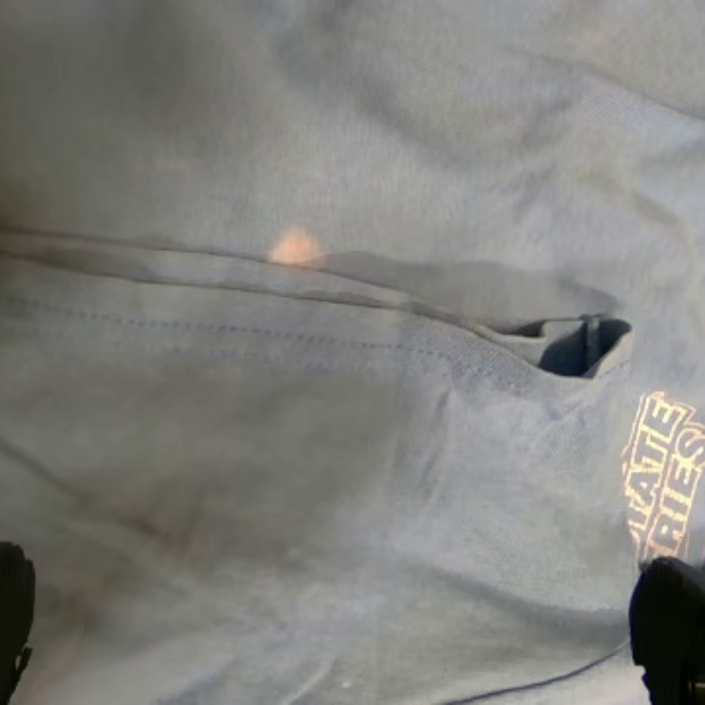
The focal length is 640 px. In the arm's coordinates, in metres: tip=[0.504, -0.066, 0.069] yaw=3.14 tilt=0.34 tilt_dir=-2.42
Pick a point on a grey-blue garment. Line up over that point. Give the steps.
Grey-blue garment: pixel (192, 247)
Where the gripper would land: (259, 417)
Offset right in the picture ≈ -0.015 m
Offset up in the picture ≈ 0.045 m
Picture right, in the arm's axes = (cos(yaw), sin(yaw)) = (cos(3.14), sin(3.14)) = (-1.000, 0.002)
Picture up, in the arm's axes = (-sin(yaw), cos(yaw)) = (-0.002, -1.000)
Move = offset right × picture right + offset up × picture up = -0.015 × (-1.000, 0.002) + 0.045 × (-0.002, -1.000) = (0.015, -0.045) m
New position = tip + move = (0.504, -0.066) + (0.015, -0.045) = (0.519, -0.111) m
Length of the move = √(0.015² + (-0.045)²) = 0.047 m
Lined up before moving (within 0.02 m)? 0.047 ≥ 0.02, so no
